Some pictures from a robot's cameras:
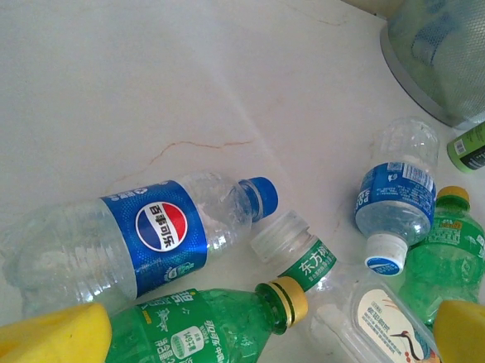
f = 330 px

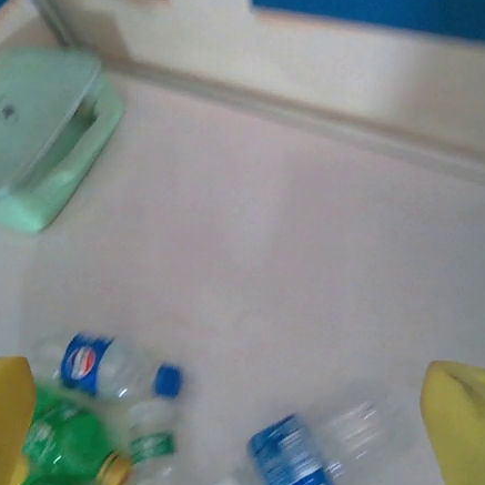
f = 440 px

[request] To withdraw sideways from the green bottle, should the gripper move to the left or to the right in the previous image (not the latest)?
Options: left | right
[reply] left
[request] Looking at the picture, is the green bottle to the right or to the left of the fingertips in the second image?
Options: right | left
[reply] left
